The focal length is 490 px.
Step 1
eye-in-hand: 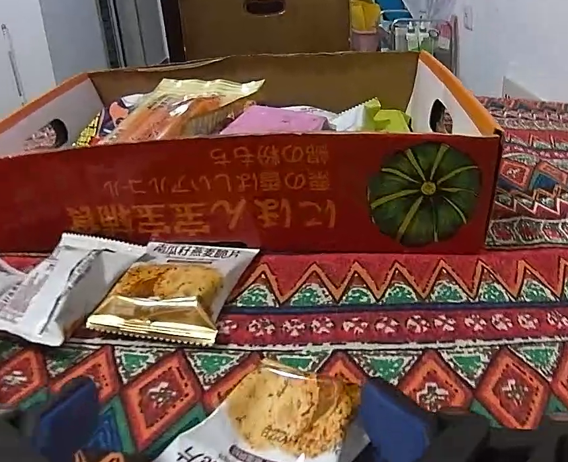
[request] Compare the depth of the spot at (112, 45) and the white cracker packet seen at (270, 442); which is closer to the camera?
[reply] The white cracker packet seen at (270, 442).
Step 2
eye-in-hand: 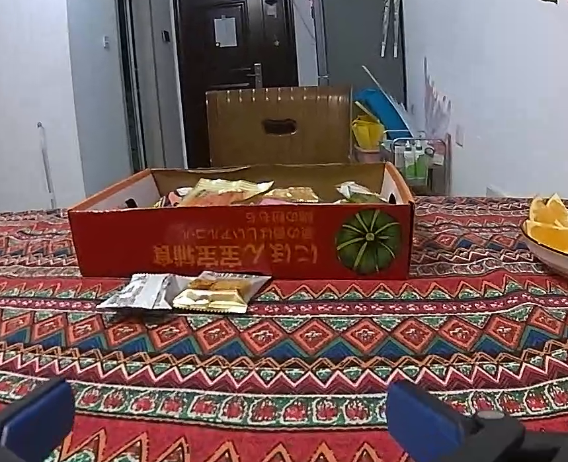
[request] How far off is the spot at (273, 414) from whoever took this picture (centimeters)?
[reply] 26.0 centimetres.
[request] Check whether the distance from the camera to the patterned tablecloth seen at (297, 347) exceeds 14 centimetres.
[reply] Yes.
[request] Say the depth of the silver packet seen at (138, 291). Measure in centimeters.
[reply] 39.1 centimetres.
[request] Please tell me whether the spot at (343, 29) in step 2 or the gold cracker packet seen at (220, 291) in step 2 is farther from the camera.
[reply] The spot at (343, 29) in step 2.
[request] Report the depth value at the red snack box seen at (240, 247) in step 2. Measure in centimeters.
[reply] 43.9 centimetres.
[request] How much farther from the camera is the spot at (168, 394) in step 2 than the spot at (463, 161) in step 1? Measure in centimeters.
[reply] 5.0 centimetres.
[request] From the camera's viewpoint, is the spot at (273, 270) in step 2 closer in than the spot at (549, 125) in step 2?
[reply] Yes.
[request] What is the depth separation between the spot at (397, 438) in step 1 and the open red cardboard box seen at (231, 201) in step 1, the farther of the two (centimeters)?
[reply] 14.5 centimetres.
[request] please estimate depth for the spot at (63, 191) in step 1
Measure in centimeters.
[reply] 25.7 centimetres.
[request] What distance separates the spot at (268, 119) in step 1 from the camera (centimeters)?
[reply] 33.4 centimetres.
